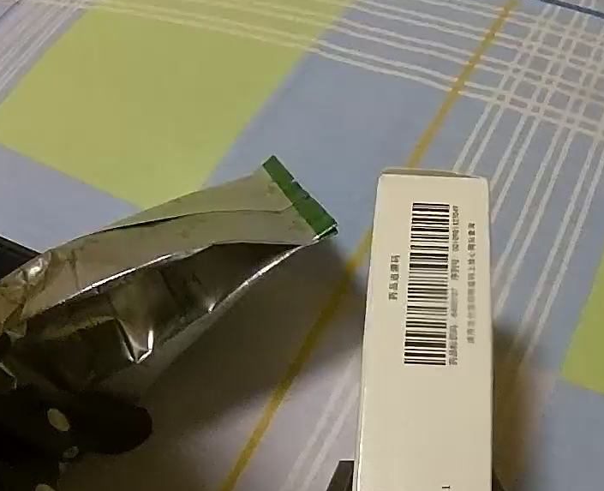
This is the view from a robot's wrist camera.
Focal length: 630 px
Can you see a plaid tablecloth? Yes.
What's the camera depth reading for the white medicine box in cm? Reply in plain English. Relative to the camera, the white medicine box sits at a depth of 10.0 cm.
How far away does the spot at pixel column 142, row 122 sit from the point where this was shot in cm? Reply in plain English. Seen from the camera, the spot at pixel column 142, row 122 lies at a depth of 27.2 cm.
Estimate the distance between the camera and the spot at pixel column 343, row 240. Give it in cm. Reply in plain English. The z-distance from the camera to the spot at pixel column 343, row 240 is 21.8 cm.
